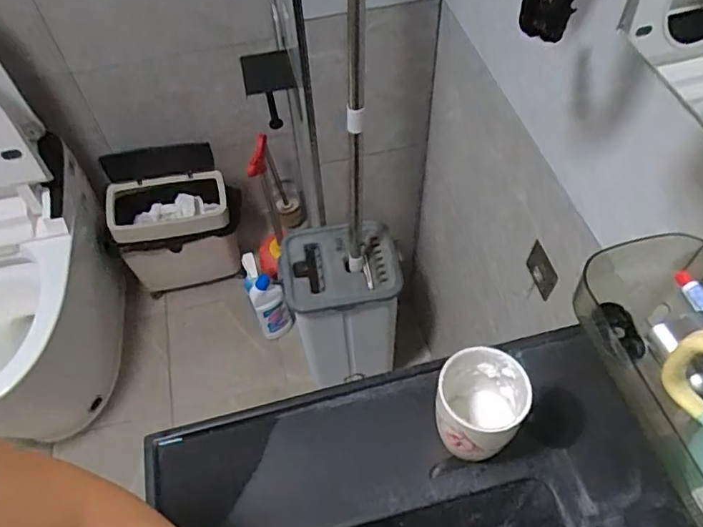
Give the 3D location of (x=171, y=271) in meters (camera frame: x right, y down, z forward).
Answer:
(-0.525, 0.023, 1.632)

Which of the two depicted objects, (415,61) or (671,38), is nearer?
(415,61)

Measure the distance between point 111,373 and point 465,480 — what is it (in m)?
1.246

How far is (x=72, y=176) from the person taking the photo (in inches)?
56.90

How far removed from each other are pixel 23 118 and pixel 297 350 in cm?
89.5

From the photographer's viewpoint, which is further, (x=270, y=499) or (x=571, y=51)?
(x=571, y=51)

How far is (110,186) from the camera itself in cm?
152.1

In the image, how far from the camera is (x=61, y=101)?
136.6cm

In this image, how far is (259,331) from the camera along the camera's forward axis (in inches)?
64.25

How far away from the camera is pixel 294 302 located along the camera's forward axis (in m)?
1.097

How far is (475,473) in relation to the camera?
1.745 feet

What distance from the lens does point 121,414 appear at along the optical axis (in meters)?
1.490

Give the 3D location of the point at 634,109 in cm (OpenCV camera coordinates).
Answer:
(26.9, -14.7, 53.9)

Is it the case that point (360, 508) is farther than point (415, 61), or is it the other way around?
point (415, 61)

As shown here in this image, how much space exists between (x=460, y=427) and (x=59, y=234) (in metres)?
1.165

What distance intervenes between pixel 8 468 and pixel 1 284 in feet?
4.120

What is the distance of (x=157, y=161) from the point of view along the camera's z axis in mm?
1495

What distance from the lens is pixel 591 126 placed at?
58.5 cm

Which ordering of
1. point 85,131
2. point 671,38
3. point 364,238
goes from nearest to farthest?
point 364,238 → point 85,131 → point 671,38

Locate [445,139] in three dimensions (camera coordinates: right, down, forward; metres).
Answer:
(0.180, -0.238, 1.077)

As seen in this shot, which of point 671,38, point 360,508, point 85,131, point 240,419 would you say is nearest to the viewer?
point 360,508

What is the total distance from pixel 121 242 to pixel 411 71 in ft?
2.909

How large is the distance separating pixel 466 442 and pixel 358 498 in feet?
0.419
